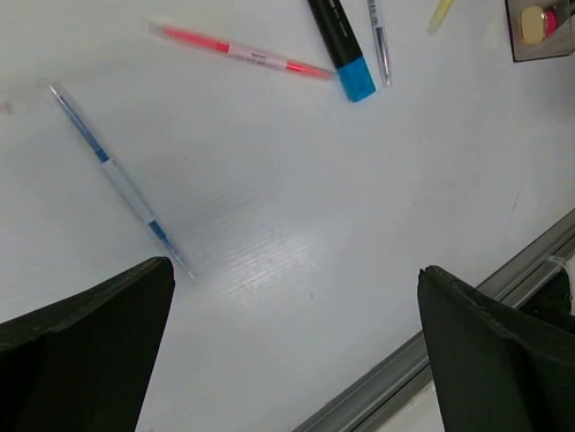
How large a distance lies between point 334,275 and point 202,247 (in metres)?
0.130

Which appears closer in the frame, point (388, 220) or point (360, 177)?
point (360, 177)

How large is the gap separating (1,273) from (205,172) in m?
0.139

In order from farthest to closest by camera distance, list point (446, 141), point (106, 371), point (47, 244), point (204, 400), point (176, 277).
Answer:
1. point (446, 141)
2. point (204, 400)
3. point (176, 277)
4. point (47, 244)
5. point (106, 371)

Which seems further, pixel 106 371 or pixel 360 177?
pixel 360 177

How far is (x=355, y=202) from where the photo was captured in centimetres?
40.9

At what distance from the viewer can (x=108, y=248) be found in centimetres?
30.0

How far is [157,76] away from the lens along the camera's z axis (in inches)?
11.93

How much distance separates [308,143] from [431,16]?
0.191m

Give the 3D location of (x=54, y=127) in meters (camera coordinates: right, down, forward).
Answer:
(-0.138, -0.053, 0.275)

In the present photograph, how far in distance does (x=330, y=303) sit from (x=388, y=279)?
0.242 ft

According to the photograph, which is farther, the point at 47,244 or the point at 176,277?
the point at 176,277

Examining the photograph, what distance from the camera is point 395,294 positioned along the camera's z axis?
452 millimetres

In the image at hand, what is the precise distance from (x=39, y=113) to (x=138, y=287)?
0.641 ft

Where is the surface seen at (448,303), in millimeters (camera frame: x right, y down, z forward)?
(42, 23, 114)

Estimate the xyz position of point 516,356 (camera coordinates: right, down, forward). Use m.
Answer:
(0.040, 0.024, 0.076)

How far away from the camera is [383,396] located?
463mm

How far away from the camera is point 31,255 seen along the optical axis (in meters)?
0.277

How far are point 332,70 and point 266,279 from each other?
18.1 centimetres

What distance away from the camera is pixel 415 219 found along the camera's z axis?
0.454 m

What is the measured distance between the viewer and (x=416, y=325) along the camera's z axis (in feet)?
1.563

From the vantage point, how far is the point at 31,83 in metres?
0.266

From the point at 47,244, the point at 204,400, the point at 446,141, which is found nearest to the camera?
the point at 47,244
